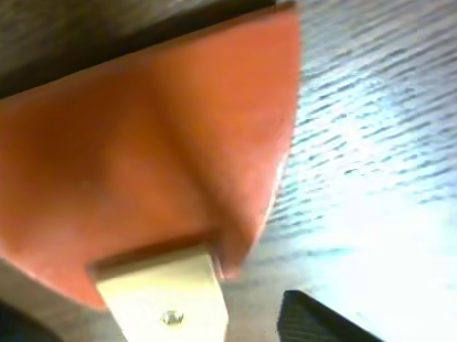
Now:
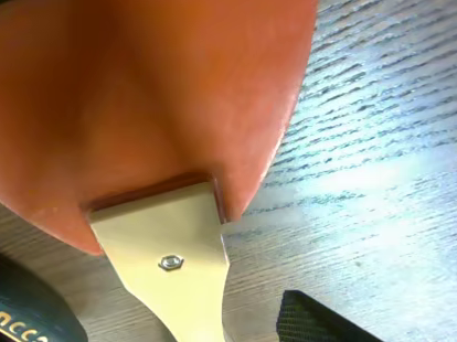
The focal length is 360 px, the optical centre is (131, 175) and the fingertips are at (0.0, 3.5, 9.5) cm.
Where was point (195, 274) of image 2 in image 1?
[196, 326]
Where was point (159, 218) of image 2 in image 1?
[160, 277]
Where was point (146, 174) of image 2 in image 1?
[147, 239]
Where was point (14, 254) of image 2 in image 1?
[23, 305]
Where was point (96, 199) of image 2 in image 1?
[100, 258]
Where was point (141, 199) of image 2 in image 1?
[143, 260]
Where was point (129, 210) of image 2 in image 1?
[132, 269]
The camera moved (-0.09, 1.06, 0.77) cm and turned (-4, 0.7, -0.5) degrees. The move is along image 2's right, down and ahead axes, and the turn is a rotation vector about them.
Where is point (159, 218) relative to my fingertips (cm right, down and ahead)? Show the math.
In image 1: (160, 277)
Lens distortion: small
Corrected for the turn = (160, 277) rotated by (4, -0.7, 0.5) degrees = (154, 250)
Parallax in y = 250 - 218 = 32 px
Pixels from centre = 250 - 175 = 75 px
Depth = (focal length * move down - pixels from centre * move ahead) / parallax = (360 * 1.06 - 75 * 0.77) / 32 = (381.6 - 57.75) / 32 = 323.85 / 32 = 10.1 cm
Right of the camera = (x - centre x) * depth / focal length = (159 - 131) * 10.1 / 360 = 0.8 cm
Down from the camera = (y - centre y) * depth / focal length = (218 - 175) * 10.1 / 360 = 1.2 cm
Offset = (right, down, depth) - fingertips = (0.8, 1.2, 10.1) - (0.0, 3.5, 9.5) = (0.8, -2.3, 0.6) cm
Between the fingers? no
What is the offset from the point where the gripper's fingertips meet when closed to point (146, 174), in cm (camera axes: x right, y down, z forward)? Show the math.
In image 1: (147, 239)
Lens distortion: small
Corrected for the turn = (147, 239) rotated by (4, -0.7, 0.5) degrees = (142, 213)
Parallax in y = 213 - 174 = 39 px
Pixels from centre = 213 - 175 = 38 px
Depth = (focal length * move down - pixels from centre * move ahead) / parallax = (360 * 1.06 - 38 * 0.77) / 39 = (381.6 - 29.26) / 39 = 352.34 / 39 = 9.0 cm
Right of the camera = (x - centre x) * depth / focal length = (146 - 131) * 9.0 / 360 = 0.4 cm
Down from the camera = (y - centre y) * depth / focal length = (174 - 175) * 9.0 / 360 = 0.0 cm
Offset = (right, down, depth) - fingertips = (0.4, 0.0, 9.0) - (0.0, 3.5, 9.5) = (0.4, -3.5, -0.5) cm
Between the fingers? no
